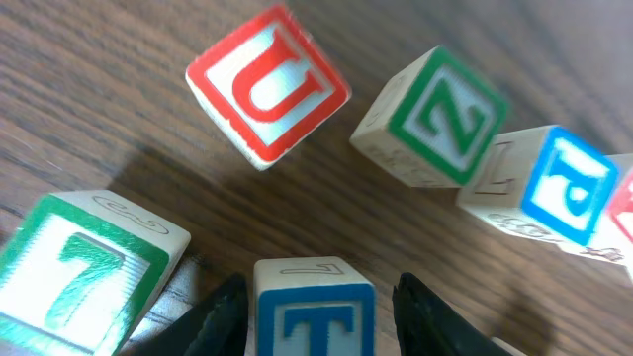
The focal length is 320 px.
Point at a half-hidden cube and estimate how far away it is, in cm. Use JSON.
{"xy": [93, 251], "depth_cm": 6.8}
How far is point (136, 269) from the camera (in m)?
0.070
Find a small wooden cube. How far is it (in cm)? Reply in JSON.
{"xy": [315, 296], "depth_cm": 7.9}
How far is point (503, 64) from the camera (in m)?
0.130
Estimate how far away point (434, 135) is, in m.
0.088
